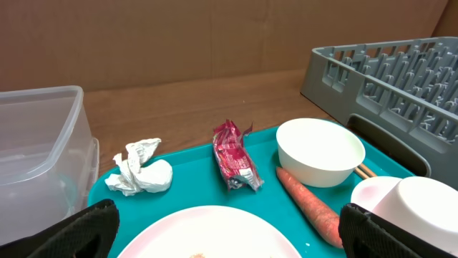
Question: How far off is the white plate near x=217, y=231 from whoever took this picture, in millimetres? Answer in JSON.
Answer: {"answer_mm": 250}

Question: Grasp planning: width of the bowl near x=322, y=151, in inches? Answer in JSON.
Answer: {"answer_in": 4.5}

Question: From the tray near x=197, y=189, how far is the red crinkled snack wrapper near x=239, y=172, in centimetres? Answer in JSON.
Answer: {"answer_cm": 6.1}

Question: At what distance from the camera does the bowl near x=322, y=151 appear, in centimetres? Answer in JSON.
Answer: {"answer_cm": 35.4}

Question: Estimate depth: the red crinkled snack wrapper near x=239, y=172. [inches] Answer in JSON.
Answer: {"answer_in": 12.8}

